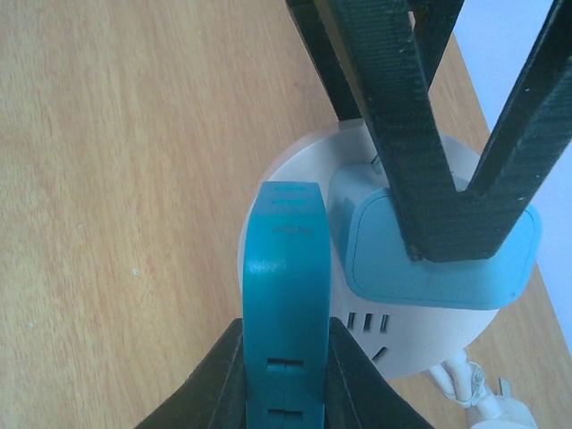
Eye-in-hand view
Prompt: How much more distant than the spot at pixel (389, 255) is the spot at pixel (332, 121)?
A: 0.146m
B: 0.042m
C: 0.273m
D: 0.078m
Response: C

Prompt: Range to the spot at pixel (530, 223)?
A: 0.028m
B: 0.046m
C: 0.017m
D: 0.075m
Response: D

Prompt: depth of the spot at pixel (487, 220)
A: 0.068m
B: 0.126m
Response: A

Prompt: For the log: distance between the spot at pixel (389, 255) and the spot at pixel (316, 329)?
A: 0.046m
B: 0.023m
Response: B

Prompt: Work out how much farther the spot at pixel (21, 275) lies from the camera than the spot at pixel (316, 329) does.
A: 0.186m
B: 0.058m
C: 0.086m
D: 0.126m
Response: D

